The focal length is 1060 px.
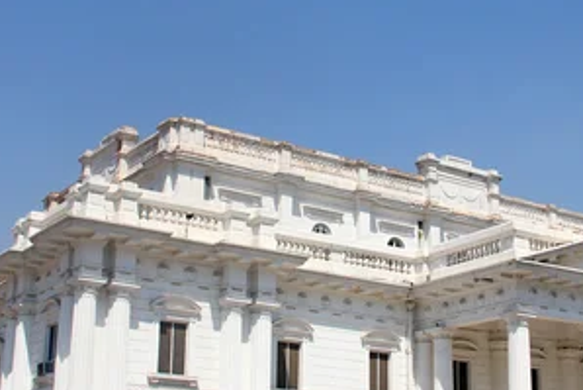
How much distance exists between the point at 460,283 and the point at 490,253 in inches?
49.1

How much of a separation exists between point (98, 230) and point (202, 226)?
3688 mm

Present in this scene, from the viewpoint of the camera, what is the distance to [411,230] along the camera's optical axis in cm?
3989

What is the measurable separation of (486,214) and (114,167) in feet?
48.2

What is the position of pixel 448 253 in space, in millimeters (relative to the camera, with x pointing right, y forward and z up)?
(4959, 33066, -1852)

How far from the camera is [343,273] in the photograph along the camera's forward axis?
3189cm

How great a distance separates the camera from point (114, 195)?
27.7 m

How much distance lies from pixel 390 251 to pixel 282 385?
5.81 meters

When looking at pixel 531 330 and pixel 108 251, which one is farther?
pixel 531 330

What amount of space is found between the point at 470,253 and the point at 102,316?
11653mm

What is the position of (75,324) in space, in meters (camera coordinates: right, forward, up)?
(-5.37, 26.55, -3.21)

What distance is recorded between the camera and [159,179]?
3525 cm

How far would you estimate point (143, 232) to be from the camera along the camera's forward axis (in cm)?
2744

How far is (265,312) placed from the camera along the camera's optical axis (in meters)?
29.6

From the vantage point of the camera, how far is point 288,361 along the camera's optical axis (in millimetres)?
30742

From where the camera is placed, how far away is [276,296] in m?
30.4

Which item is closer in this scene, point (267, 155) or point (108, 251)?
point (108, 251)

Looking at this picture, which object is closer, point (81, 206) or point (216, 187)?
point (81, 206)

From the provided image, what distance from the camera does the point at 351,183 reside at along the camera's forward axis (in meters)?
38.7

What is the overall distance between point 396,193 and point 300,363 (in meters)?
10.9

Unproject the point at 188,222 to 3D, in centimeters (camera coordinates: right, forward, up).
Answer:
(-283, 2935, -76)
